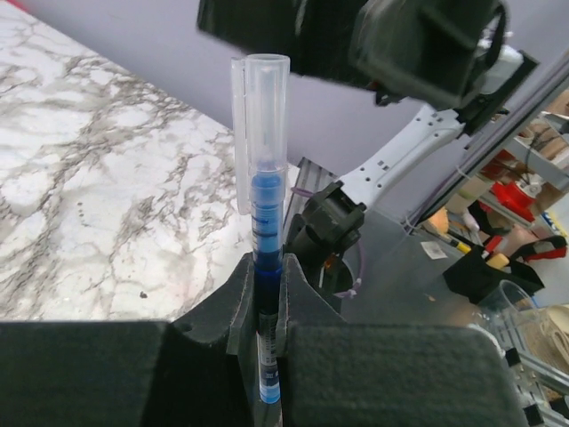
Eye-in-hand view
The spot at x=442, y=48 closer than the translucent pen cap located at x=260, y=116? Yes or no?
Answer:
No.
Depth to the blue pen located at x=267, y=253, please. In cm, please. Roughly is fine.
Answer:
Around 11 cm.
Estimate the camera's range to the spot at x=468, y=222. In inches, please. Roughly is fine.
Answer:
Around 41 in.
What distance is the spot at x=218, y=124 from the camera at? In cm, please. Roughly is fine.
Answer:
Around 76 cm.
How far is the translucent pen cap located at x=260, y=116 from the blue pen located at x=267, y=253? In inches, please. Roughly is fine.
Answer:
Around 2 in.
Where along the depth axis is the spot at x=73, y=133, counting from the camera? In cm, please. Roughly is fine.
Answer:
Around 53 cm.
